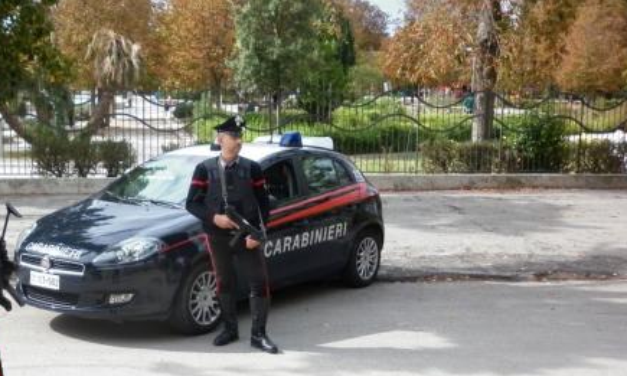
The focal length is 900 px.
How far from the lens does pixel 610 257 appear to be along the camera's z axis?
11.6 m

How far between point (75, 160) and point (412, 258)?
795 centimetres

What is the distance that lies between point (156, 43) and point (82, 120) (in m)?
19.7

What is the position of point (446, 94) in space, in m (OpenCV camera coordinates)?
(3.10, -2.20, 21.66)

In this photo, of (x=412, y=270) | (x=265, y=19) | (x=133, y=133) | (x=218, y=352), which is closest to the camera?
(x=218, y=352)

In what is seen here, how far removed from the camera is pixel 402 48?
20.2 metres

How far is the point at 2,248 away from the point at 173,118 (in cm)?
1344

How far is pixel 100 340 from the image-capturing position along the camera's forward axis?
696 cm

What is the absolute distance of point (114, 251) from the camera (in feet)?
22.5

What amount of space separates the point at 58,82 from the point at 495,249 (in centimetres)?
829

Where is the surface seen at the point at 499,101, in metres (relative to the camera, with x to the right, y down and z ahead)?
(3.82, -1.78, 19.10)

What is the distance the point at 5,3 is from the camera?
45.1 ft

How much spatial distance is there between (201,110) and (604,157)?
8200mm

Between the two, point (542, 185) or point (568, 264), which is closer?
point (568, 264)

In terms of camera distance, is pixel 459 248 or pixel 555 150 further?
pixel 555 150

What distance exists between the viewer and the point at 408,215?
14412 mm

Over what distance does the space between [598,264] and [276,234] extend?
16.3ft

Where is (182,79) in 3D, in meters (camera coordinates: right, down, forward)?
(-5.81, -4.80, 39.64)

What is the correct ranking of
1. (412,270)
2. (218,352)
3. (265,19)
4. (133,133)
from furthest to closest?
(265,19)
(133,133)
(412,270)
(218,352)

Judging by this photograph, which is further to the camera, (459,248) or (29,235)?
(459,248)

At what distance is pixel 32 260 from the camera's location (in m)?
7.04

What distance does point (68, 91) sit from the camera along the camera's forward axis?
17073 millimetres

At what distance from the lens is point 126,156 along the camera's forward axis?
1678cm
